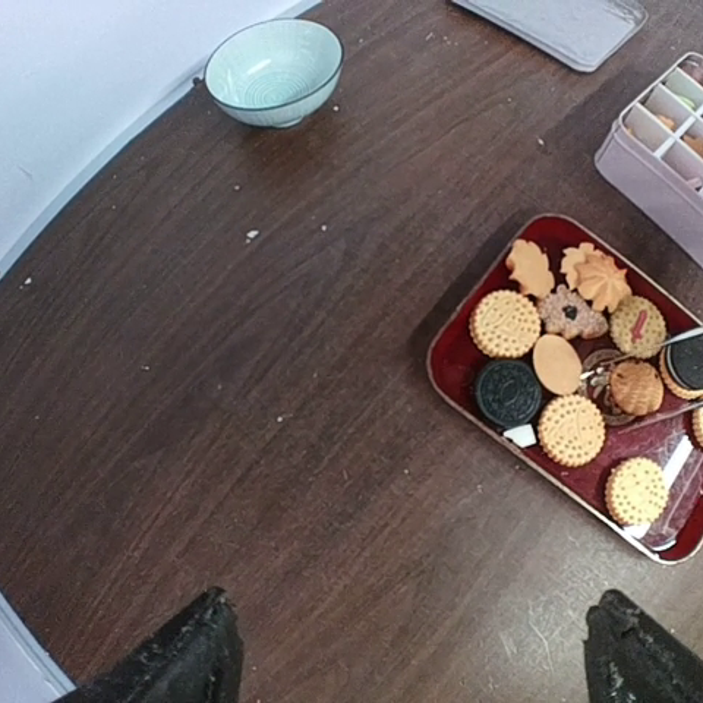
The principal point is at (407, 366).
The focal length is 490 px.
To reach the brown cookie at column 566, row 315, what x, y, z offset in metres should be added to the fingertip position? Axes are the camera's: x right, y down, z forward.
(0.109, -0.088, 0.239)
